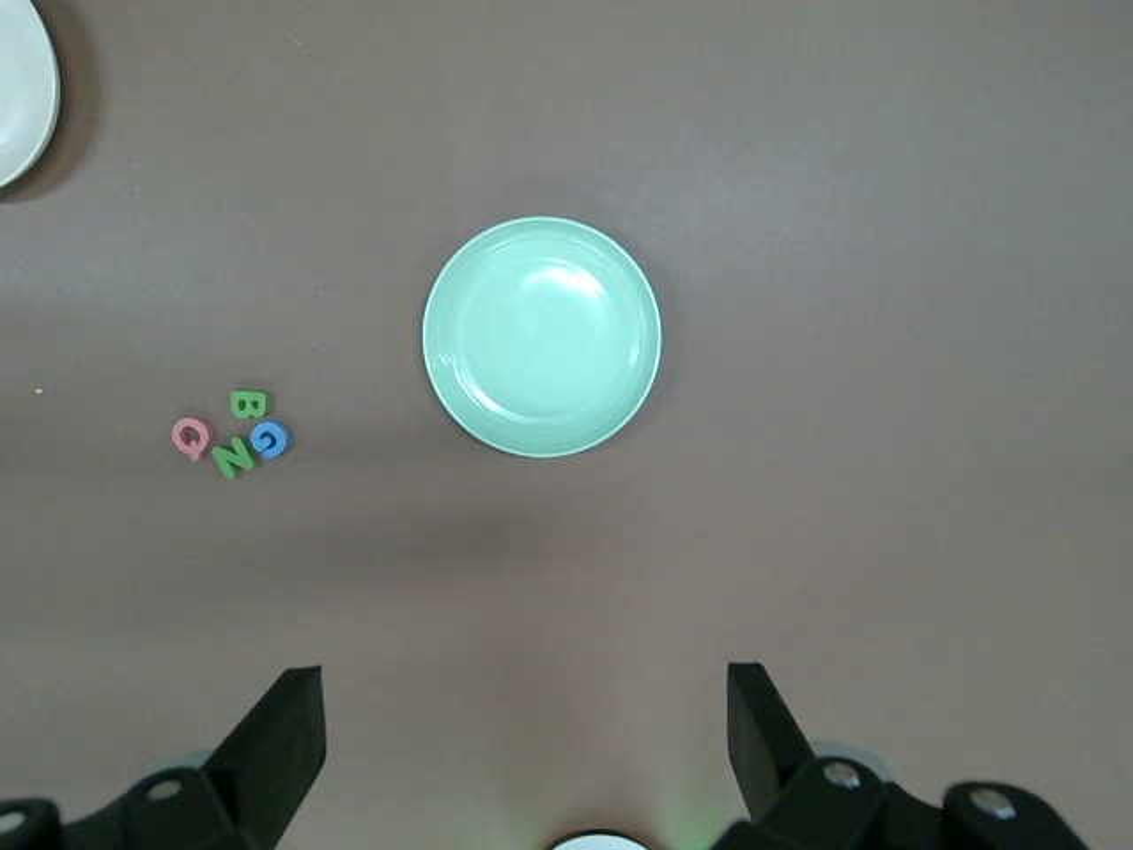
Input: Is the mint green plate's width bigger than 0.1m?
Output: yes
